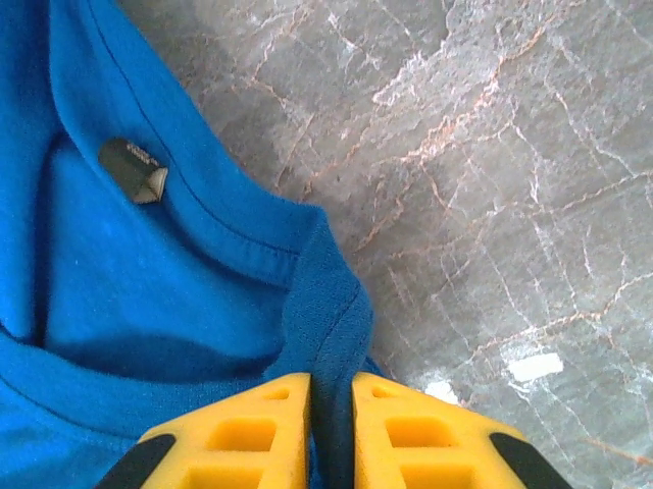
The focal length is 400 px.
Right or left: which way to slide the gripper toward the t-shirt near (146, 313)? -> Left.
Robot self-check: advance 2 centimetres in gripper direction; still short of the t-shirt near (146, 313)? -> Yes.
